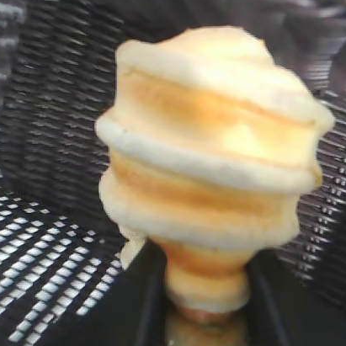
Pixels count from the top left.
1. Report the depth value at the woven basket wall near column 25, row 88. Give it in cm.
About 25.2 cm from the camera.
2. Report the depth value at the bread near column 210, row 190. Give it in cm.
About 8.5 cm from the camera.
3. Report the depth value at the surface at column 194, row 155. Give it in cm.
About 8.2 cm from the camera.
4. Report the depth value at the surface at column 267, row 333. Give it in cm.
About 8.5 cm from the camera.
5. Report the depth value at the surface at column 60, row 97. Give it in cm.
About 24.7 cm from the camera.
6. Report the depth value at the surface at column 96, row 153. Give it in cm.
About 25.0 cm from the camera.
